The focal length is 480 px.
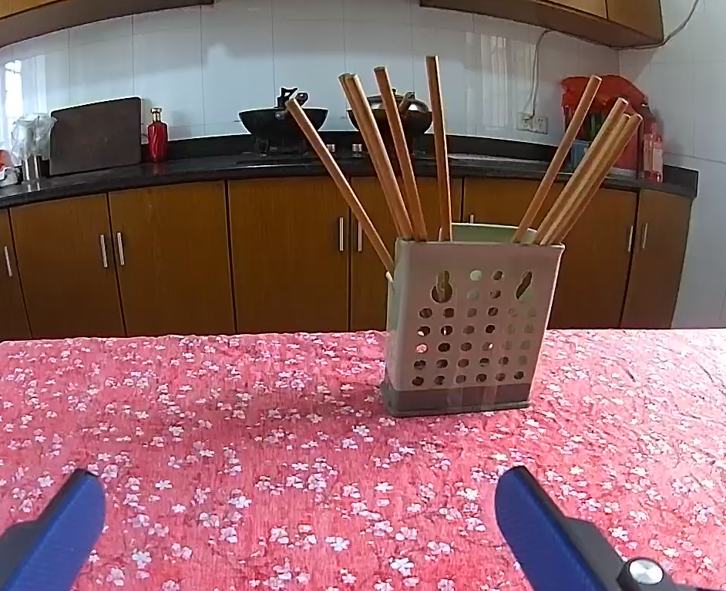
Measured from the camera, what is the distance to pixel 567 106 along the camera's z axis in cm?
197.5

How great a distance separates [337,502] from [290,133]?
4.757 ft

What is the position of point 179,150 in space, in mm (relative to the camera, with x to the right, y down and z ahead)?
(-724, -604, 1766)

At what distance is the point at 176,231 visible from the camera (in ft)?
4.455

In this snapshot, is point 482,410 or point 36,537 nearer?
point 36,537

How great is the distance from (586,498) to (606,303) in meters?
1.707

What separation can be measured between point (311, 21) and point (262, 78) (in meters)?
0.325

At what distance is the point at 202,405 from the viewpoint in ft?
1.196

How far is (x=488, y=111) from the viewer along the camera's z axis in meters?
1.994

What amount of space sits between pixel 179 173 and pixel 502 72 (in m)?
1.506

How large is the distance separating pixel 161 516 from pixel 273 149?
1.520 m

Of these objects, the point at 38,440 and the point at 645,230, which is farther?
the point at 645,230

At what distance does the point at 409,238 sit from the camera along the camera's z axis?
1.052 feet

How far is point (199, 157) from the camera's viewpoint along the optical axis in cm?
175.1

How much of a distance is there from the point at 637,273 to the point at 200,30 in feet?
6.690

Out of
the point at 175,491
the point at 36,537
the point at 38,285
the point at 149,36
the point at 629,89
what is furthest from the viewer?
the point at 629,89

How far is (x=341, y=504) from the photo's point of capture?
26.9 centimetres

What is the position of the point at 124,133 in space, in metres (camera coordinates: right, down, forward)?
(-0.934, -0.681, 1.661)

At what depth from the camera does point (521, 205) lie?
155.6cm

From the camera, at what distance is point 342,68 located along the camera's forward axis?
182.4 centimetres

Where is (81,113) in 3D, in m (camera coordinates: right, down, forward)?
(-1.119, -0.784, 1.597)

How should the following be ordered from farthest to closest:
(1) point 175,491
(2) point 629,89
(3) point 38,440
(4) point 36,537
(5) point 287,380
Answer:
1. (2) point 629,89
2. (5) point 287,380
3. (3) point 38,440
4. (1) point 175,491
5. (4) point 36,537

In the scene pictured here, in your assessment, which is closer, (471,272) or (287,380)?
(471,272)
